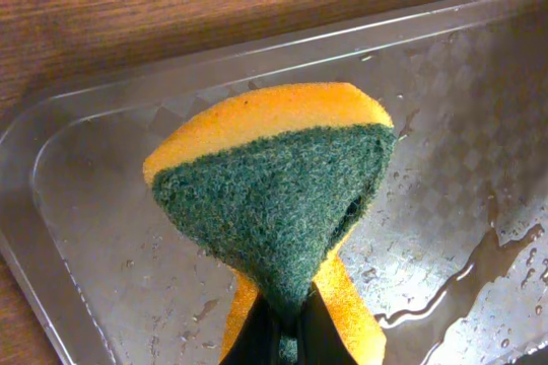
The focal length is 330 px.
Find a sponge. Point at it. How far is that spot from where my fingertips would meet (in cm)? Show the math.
Where the fingertips would meet: pixel (289, 299), depth ≈ 9.5 cm
Sponge: pixel (265, 172), depth ≈ 7.0 cm
Ahead = object depth − fingertip depth = 7.0 − 9.5 = -2.5 cm
Right of the fingertips ≈ -0.5 cm
Down from the fingertips ≈ -3.6 cm
Total distance = √(ahead² + right² + down²) = √((-2.5)² + (-0.5)² + (-3.6)²) = 4.4 cm
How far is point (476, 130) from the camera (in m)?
0.214
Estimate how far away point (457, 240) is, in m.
0.230
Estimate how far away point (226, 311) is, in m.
0.192
